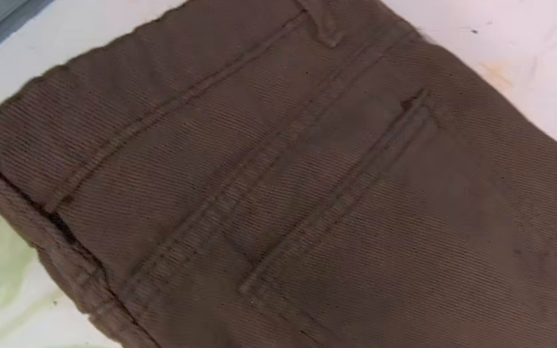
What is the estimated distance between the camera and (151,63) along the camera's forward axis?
215 mm

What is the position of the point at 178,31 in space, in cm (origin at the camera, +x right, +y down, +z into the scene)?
(-4.3, -5.8, 22.3)

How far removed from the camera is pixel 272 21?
233mm

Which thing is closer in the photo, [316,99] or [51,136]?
[51,136]

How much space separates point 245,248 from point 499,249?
123 mm

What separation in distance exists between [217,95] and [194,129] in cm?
1.9

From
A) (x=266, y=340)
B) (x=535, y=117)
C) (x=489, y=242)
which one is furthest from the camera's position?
(x=535, y=117)

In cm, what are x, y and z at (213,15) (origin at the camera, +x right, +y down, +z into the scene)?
(-2.8, -6.7, 22.9)

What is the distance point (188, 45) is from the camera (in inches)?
8.71

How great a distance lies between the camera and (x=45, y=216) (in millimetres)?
186

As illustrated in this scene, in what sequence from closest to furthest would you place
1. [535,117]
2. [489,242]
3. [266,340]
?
[266,340], [489,242], [535,117]

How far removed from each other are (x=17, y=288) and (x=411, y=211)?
170 millimetres

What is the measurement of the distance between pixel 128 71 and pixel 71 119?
3.0 cm

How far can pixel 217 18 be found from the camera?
0.752 ft

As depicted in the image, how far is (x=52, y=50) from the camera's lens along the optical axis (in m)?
0.230

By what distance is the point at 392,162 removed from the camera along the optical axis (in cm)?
21.7

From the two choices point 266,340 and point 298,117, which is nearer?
point 266,340

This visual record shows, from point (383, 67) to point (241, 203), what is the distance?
0.322 ft

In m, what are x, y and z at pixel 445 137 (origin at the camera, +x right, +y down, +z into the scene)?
(0.086, -0.016, 0.224)

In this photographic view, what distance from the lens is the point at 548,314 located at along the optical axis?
190mm

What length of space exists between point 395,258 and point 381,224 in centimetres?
1.6

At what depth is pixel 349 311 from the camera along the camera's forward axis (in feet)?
0.628

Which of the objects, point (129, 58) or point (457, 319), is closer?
point (457, 319)
